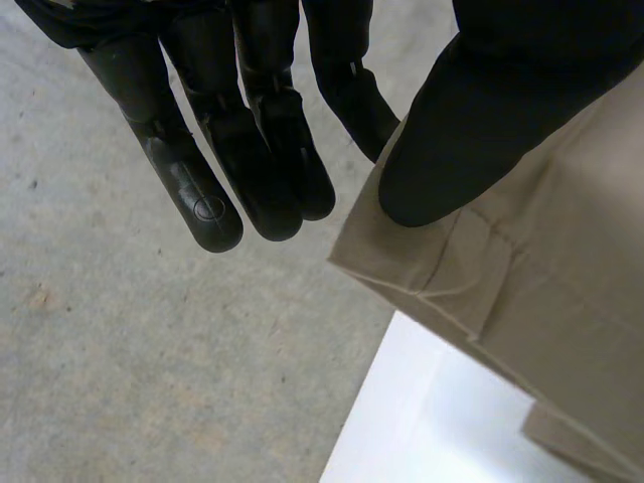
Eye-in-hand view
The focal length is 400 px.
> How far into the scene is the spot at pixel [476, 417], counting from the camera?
Roughly 28.8 centimetres
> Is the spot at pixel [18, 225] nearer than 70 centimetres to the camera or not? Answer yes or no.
Yes
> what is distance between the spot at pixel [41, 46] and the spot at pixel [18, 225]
Roughly 23.6 centimetres
